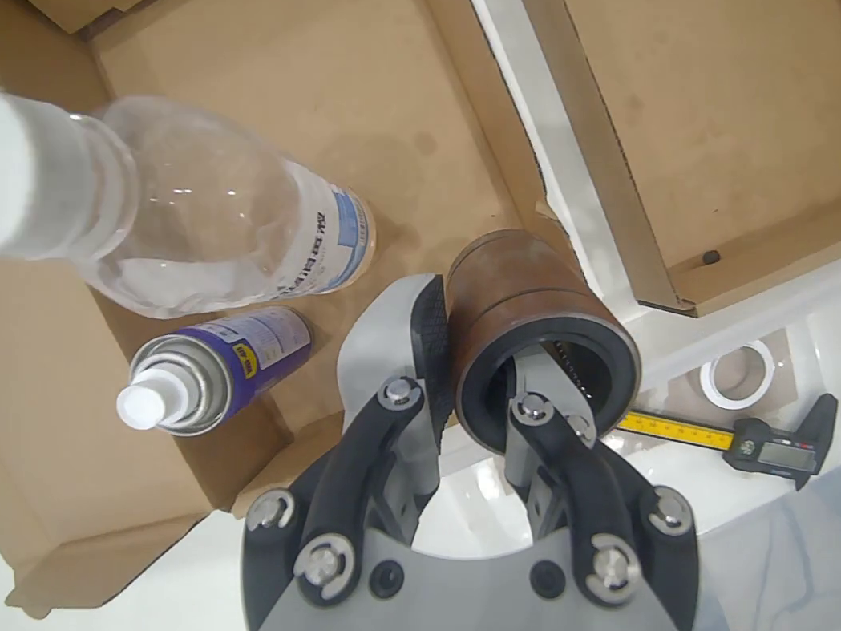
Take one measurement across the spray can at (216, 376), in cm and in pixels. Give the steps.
Real size ≈ 4.2 cm
Edge pixels: (198, 324), (231, 418)
Apparent size = √((231 − 198)² + (418 − 324)²) = 100 px
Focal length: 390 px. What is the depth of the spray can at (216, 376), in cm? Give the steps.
Distance from the camera = focal length × real size / apparent size = 390 × 4.2 / 100 = 16.4 cm
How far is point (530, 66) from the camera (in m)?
0.228
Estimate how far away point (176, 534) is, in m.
0.183
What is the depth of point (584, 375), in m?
0.126
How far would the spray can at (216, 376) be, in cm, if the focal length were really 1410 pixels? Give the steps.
Distance from the camera = focal length × real size / apparent size = 1410 × 4.2 / 100 = 59.2 cm
